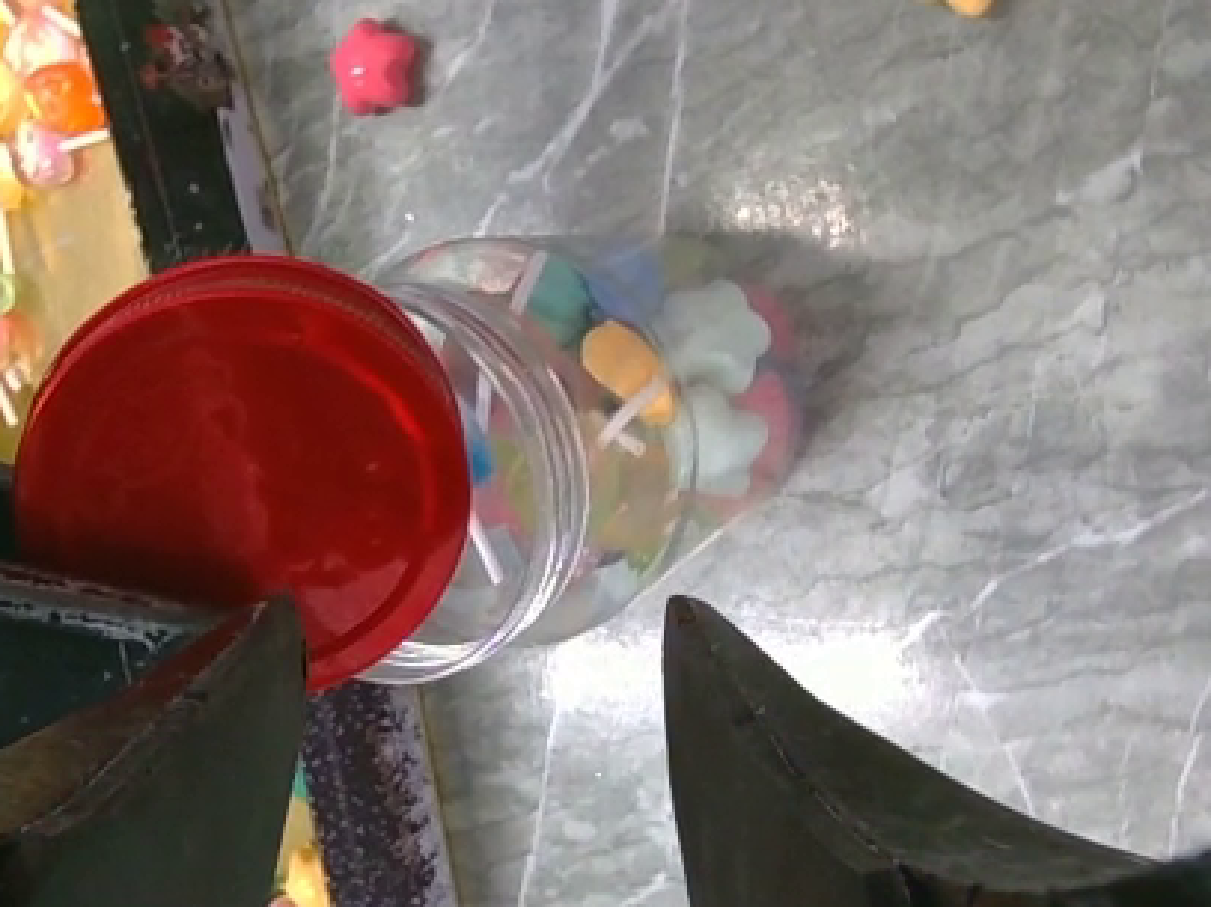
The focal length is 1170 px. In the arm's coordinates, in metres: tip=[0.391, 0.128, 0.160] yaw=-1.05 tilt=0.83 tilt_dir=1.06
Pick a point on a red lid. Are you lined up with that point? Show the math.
Red lid: pixel (242, 435)
Spot straight below the gripper: (778, 471)
Offset right in the image ≈ -0.030 m
Offset up in the image ≈ 0.023 m
Image right, in the arm's axes = (cos(yaw), sin(yaw)) = (cos(-1.05), sin(-1.05)) = (0.498, -0.867)
Image up, in the arm's axes = (-sin(yaw), cos(yaw)) = (0.867, 0.498)
Move = offset right × image right + offset up × image up = -0.030 × (0.498, -0.867) + 0.023 × (0.867, 0.498) = (0.005, 0.037) m
Target = tip + move = (0.391, 0.128) + (0.005, 0.037) = (0.396, 0.165) m
Distance to move = √(0.005² + 0.037²) = 0.037 m
Lined up (within 0.02 m)? 0.037 ≥ 0.02, so no
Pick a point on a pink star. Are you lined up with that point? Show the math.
Pink star: pixel (373, 63)
Spot straight below the gripper: (778, 471)
Offset right in the image ≈ -0.111 m
Offset up in the image ≈ 0.094 m
Image right, in the arm's axes = (cos(yaw), sin(yaw)) = (cos(-1.05), sin(-1.05)) = (0.498, -0.867)
Image up, in the arm's axes = (-sin(yaw), cos(yaw)) = (0.867, 0.498)
Move = offset right × image right + offset up × image up = -0.111 × (0.498, -0.867) + 0.094 × (0.867, 0.498) = (0.026, 0.143) m
Target = tip + move = (0.391, 0.128) + (0.026, 0.143) = (0.417, 0.271) m
Distance to move = √(0.026² + 0.143²) = 0.145 m
Lined up (within 0.02 m)? 0.145 ≥ 0.02, so no
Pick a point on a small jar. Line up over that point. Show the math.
Small jar: pixel (626, 376)
Spot straight below the gripper: (778, 471)
Offset right in the image ≈ -0.017 m
Offset up in the image ≈ 0.023 m
Image right, in the arm's axes = (cos(yaw), sin(yaw)) = (cos(-1.05), sin(-1.05)) = (0.498, -0.867)
Image up, in the arm's axes = (-sin(yaw), cos(yaw)) = (0.867, 0.498)
Move = offset right × image right + offset up × image up = -0.017 × (0.498, -0.867) + 0.023 × (0.867, 0.498) = (0.011, 0.026) m
Target = tip + move = (0.391, 0.128) + (0.011, 0.026) = (0.402, 0.154) m
Distance to move = √(0.011² + 0.026²) = 0.028 m
Lined up before the move (within 0.02 m)? 0.028 ≥ 0.02, so no
